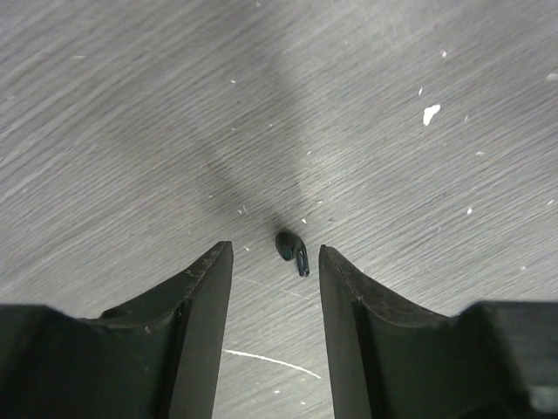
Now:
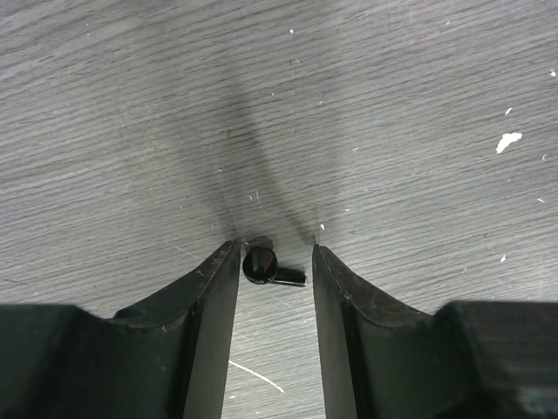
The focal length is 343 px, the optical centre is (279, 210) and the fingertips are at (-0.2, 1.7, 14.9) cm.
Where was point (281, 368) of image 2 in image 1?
[310, 355]
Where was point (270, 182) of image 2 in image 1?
[252, 195]
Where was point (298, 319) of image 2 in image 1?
[311, 306]
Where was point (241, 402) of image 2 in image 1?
[286, 396]
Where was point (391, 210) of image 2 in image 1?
[357, 193]
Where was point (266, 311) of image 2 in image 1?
[281, 304]
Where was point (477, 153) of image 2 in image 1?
[409, 129]
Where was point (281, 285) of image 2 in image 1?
[286, 278]
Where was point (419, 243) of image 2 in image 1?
[391, 215]
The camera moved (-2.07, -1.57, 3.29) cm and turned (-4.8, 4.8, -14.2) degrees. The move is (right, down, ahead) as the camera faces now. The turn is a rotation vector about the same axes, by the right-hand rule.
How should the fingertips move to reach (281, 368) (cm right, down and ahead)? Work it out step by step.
In image 1: (310, 355)
Lens distortion: small
Without the rotation = (310, 355) rotated by (4.8, -4.8, 14.2) degrees = (249, 322)
Shift in y = 322 − 368 = -46 px
Pixels from centre = 322 − 210 = 112 px
Depth = (focal length × move down − pixels from centre × move ahead) ÷ shift = (343 × (-1.57) − 112 × 3.29) ÷ (-46) = (-538.51 − 368.48) ÷ (-46) = -906.99 ÷ (-46) = 19.7 cm
Right of the camera = (x − centre x) × depth ÷ focal length = (281 − 279) × 19.7 ÷ 343 = 0.1 cm
Down from the camera = (y − centre y) × depth ÷ focal length = (368 − 210) × 19.7 ÷ 343 = 9.1 cm
From the fingertips = (right, down, depth) − fingertips = (0.1, 9.1, 19.7) − (-0.2, 1.7, 14.9) = (0.3, 7.4, 4.8) cm
If I closed now, would that point be between the fingertips? no
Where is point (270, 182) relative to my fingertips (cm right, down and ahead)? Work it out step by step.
In image 1: (252, 195)
Lens distortion: small
Without the rotation = (252, 195) rotated by (4.8, -4.8, 14.2) degrees = (231, 156)
Shift in x = 231 − 270 = -39 px
Pixels from centre = 231 − 279 = -48 px
Depth = (focal length × move right − pixels from centre × move ahead) ÷ shift = (343 × (-2.07) − (-48) × 3.29) ÷ (-39) = (-710.01 − (-157.92)) ÷ (-39) = -552.09 ÷ (-39) = 14.2 cm
Right of the camera = (x − centre x) × depth ÷ focal length = (270 − 279) × 14.2 ÷ 343 = -0.4 cm
Down from the camera = (y − centre y) × depth ÷ focal length = (182 − 210) × 14.2 ÷ 343 = -1.2 cm
From the fingertips = (right, down, depth) − fingertips = (-0.4, -1.2, 14.2) − (-0.2, 1.7, 14.9) = (-0.2, -2.9, -0.7) cm
If I closed now, would that point be between the fingertips? no
